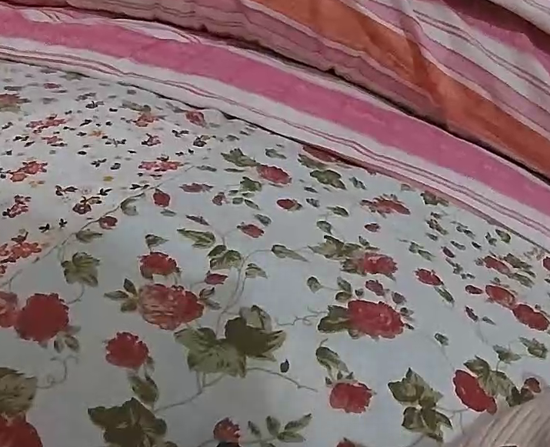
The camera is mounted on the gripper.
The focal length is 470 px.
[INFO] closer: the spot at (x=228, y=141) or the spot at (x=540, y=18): The spot at (x=228, y=141).
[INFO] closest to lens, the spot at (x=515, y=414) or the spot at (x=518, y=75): The spot at (x=515, y=414).
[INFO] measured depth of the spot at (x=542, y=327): 20.7 cm.
